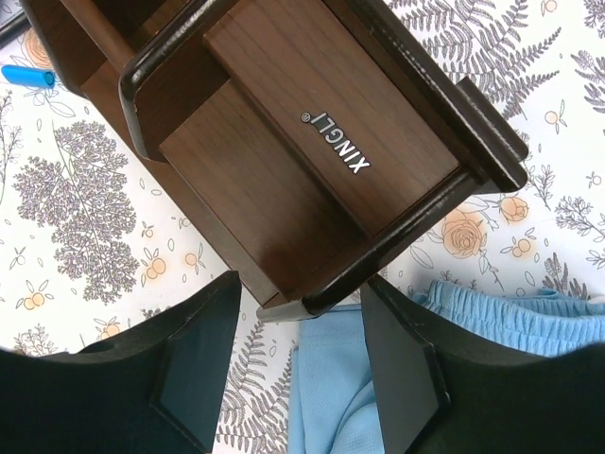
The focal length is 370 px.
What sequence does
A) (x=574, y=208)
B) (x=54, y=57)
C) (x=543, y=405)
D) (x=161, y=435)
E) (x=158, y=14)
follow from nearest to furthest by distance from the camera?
(x=543, y=405), (x=161, y=435), (x=158, y=14), (x=54, y=57), (x=574, y=208)

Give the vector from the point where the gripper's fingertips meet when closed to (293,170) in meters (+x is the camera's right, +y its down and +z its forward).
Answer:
(-0.003, -0.045, 0.011)

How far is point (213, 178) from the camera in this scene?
0.546ft

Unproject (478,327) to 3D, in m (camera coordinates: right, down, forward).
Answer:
(0.095, 0.052, 0.200)

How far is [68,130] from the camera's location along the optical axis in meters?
0.27

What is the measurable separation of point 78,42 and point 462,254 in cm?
25.6

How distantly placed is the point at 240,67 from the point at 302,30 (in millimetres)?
24

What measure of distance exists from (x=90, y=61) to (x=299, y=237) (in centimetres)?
15.2

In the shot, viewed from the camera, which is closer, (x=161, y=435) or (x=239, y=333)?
(x=161, y=435)

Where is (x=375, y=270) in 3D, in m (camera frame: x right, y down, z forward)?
(0.023, 0.013, 0.117)

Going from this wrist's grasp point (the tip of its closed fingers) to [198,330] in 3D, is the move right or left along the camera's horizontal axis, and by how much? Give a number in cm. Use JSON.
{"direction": "left", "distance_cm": 2.4}

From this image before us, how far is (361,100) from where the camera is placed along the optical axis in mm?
121

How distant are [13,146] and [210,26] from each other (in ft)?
0.75

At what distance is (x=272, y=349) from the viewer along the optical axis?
0.26m

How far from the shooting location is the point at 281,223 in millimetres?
164

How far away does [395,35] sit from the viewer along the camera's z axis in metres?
0.10

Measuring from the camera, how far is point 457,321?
0.20 meters

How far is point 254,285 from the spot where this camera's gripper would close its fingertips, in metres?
0.06

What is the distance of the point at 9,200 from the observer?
0.27 meters

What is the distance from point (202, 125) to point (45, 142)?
17.5cm

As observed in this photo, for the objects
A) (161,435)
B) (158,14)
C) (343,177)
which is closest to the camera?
(161,435)

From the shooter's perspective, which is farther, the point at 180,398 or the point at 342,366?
the point at 342,366

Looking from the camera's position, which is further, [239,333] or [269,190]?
[239,333]

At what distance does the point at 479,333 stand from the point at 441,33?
0.20 meters

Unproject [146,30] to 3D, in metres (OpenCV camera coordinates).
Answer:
(-0.069, -0.088, 0.162)

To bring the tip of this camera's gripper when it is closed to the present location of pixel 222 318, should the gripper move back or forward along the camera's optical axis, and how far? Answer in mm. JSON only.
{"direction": "back", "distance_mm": 32}

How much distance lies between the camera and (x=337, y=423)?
0.25 metres
